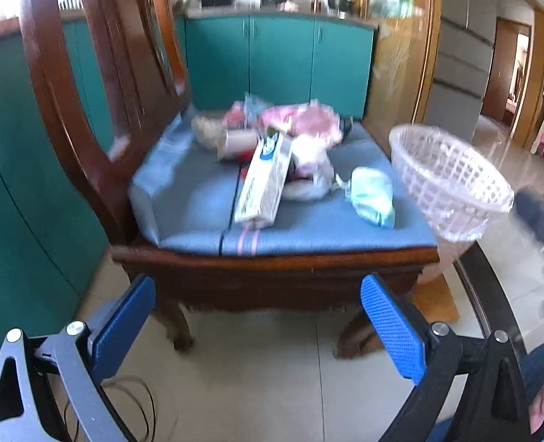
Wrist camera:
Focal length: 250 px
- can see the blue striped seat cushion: 1
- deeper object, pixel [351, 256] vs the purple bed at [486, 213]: not found
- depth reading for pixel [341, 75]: 1.46 meters
